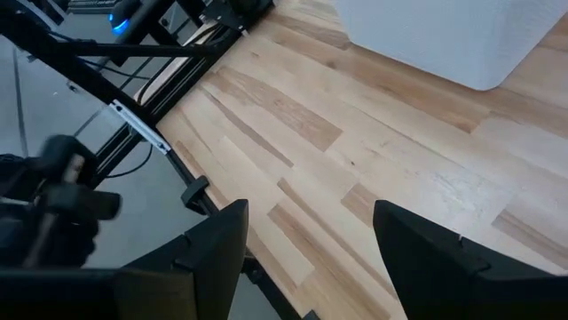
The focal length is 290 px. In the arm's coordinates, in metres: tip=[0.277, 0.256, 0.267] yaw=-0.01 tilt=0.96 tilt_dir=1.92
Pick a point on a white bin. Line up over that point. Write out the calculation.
White bin: pixel (464, 39)
Spot straight below the gripper: (404, 285)
Offset right in the image ≈ 0.125 m
Offset up in the image ≈ 0.249 m
Image right, in the arm's axes = (cos(yaw), sin(yaw)) = (cos(-0.01), sin(-0.01)) = (1.000, -0.010)
Image up, in the arm's axes = (-sin(yaw), cos(yaw)) = (0.010, 1.000)
Move = offset right * image right + offset up * image up = 0.125 * (1.000, -0.010) + 0.249 * (0.010, 1.000) = (0.127, 0.248) m
New position = tip + move = (0.277, 0.256) + (0.127, 0.248) = (0.404, 0.504) m
Distance to move = sqrt(0.127^2 + 0.248^2) = 0.279 m
Lined up before moving (within 0.02 m)? 0.279 >= 0.02, so no
